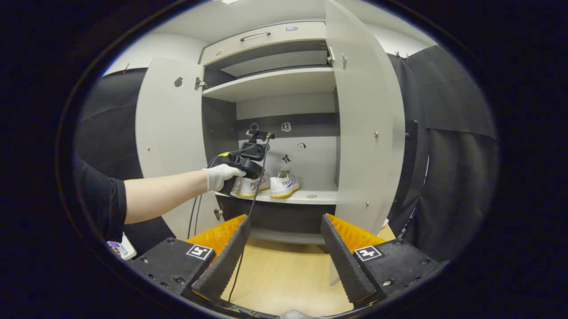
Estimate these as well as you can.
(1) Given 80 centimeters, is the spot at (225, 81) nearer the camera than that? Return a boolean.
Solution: true
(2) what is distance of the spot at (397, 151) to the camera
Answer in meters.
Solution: The spot at (397, 151) sits about 0.104 meters away.
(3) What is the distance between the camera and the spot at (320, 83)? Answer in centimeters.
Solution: 42.7 centimeters.
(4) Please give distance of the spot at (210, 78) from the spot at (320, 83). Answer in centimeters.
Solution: Best guess: 44.7 centimeters.
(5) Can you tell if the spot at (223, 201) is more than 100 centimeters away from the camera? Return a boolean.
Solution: false
